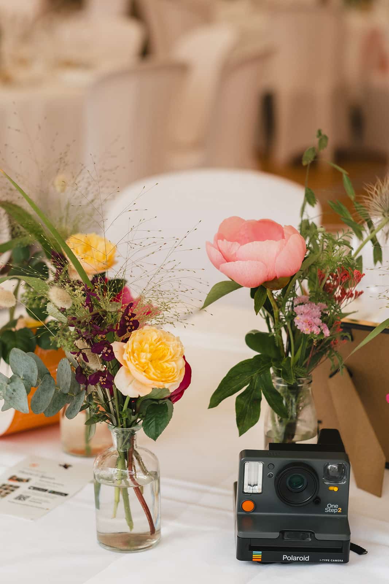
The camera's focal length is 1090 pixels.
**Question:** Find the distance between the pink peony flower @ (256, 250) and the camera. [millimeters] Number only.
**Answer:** 1054

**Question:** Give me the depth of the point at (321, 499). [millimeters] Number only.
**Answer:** 1097

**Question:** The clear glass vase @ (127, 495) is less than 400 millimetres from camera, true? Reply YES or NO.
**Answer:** NO.

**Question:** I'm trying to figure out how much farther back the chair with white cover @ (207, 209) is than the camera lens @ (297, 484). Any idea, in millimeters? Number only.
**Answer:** 995

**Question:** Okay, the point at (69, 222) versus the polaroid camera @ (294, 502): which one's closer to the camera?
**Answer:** polaroid camera @ (294, 502)

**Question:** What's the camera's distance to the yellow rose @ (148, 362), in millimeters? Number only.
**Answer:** 1021

